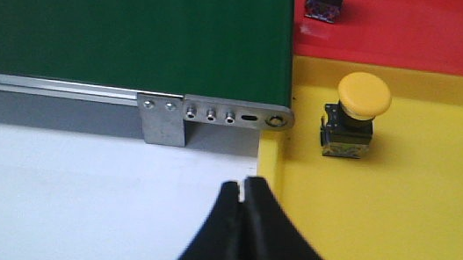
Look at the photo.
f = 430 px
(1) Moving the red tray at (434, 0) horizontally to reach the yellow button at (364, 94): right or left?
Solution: left
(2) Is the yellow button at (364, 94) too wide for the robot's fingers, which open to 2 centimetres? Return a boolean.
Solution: True
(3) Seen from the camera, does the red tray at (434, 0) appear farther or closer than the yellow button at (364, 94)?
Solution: farther
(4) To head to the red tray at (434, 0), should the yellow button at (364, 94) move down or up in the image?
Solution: up
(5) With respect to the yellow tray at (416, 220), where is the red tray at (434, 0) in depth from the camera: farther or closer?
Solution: farther
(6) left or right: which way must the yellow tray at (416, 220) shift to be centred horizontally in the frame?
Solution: left
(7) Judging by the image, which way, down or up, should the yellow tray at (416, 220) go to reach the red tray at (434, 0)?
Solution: up
